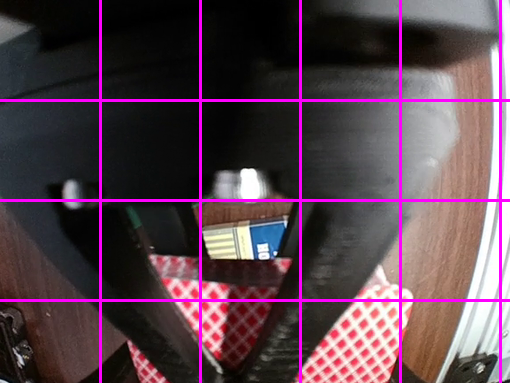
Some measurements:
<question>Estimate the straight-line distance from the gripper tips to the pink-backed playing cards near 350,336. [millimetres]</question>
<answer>43 mm</answer>
